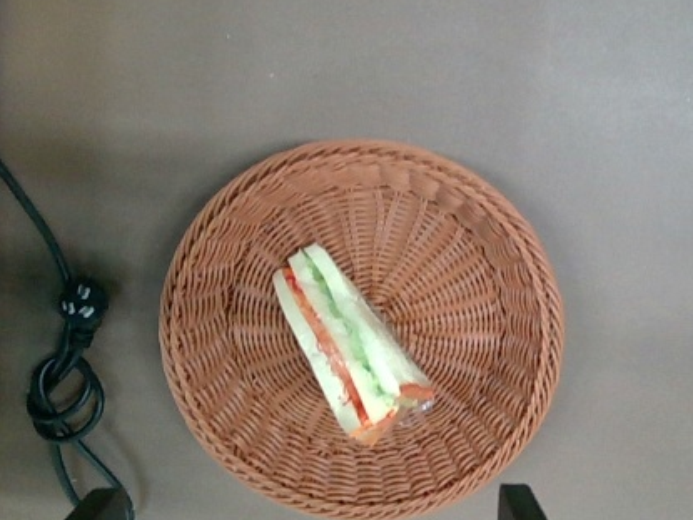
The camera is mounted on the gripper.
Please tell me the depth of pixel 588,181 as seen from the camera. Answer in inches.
approximately 19.2 inches

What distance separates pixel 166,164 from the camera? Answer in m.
approximately 0.517 metres

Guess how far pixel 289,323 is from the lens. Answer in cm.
approximately 46.9 centimetres

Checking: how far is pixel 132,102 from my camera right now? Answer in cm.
approximately 50.8 centimetres

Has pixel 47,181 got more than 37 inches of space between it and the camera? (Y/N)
N

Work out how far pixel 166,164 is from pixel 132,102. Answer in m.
approximately 0.053 metres

